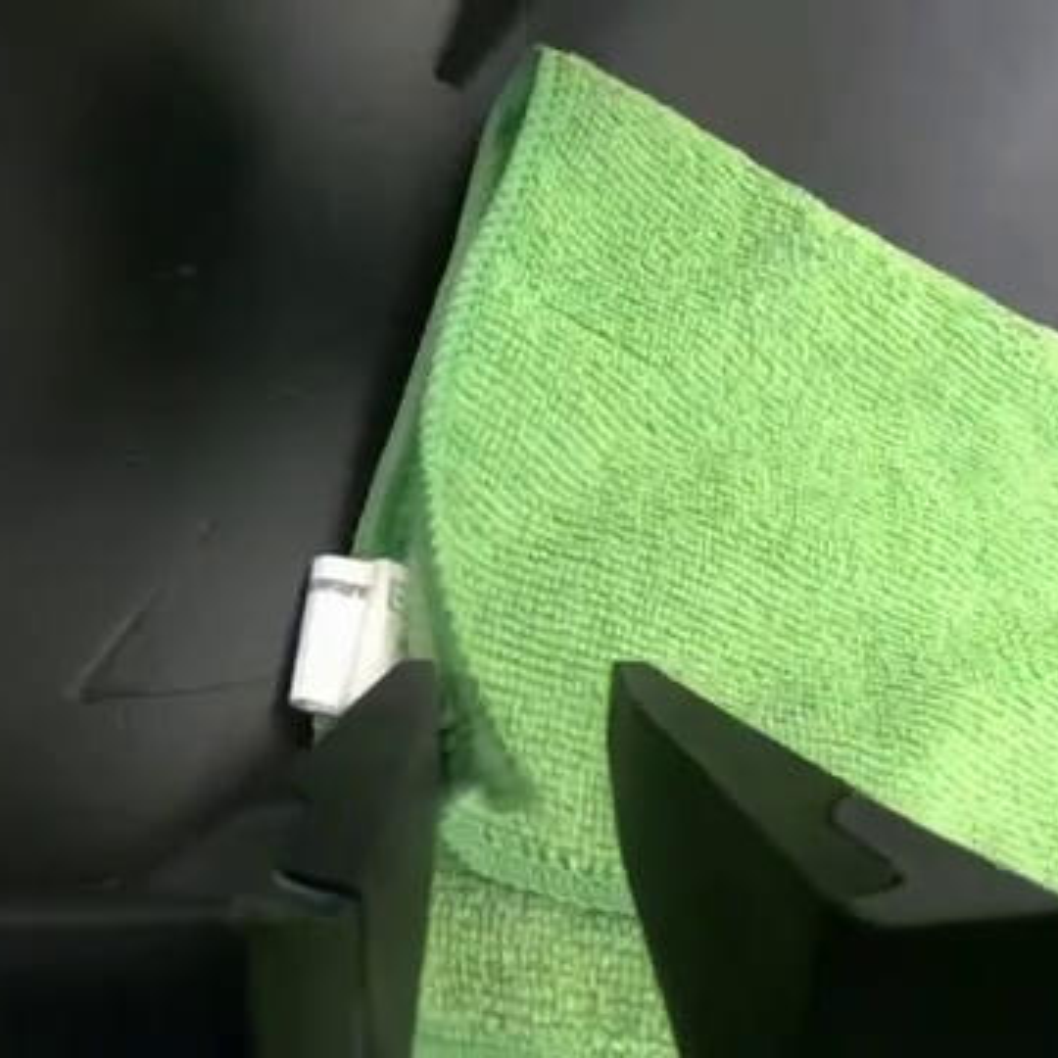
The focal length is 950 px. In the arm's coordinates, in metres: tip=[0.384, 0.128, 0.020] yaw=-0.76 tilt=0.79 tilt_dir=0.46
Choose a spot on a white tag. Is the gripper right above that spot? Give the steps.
White tag: pixel (339, 639)
Going straight down, the gripper lands at: (462, 725)
Error right in the picture: about -0.017 m
Error up in the picture: about 0.010 m
Picture right, in the arm's axes = (cos(yaw), sin(yaw)) = (cos(-0.76), sin(-0.76)) = (0.725, -0.689)
Picture up, in the arm's axes = (-sin(yaw), cos(yaw)) = (0.689, 0.725)
Move = error right * picture right + error up * picture up = -0.017 * (0.725, -0.689) + 0.010 * (0.689, 0.725) = (-0.005, 0.019) m
New position = tip + move = (0.384, 0.128) + (-0.005, 0.019) = (0.379, 0.147) m
Length of the move = sqrt((-0.005)^2 + 0.019^2) = 0.01965 m
Lined up (within 0.02 m)? 0.01965 < 0.02, so yes
